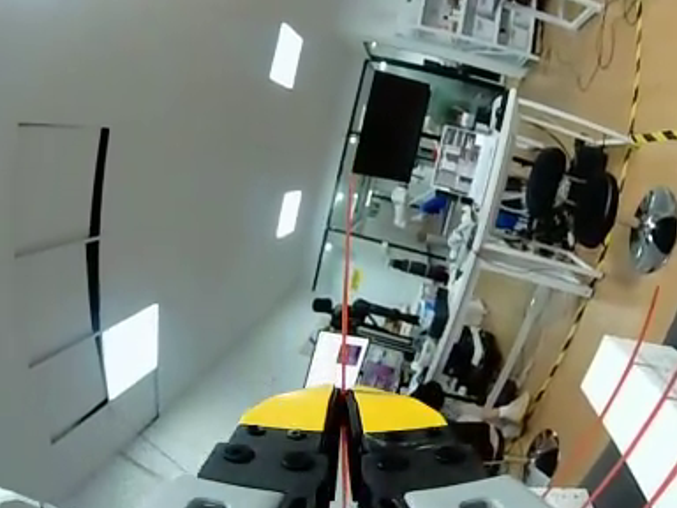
From the camera's viewpoint, the farther of the surface at (140,156) and the surface at (194,445) is the surface at (194,445).
In the depth comparison of the surface at (108,226) and the surface at (394,283), the closer one is the surface at (108,226).
Between the surface at (194,445) and the surface at (140,156), the distance is two hundred thirty-five centimetres.
Of the surface at (540,36) and the surface at (101,283), nearest the camera position is the surface at (101,283).
The surface at (80,346) is at a depth of one hundred seventy-nine centimetres.
A string stretched from the surface at (540,36) to the surface at (80,346) would measure five hundred nineteen centimetres.
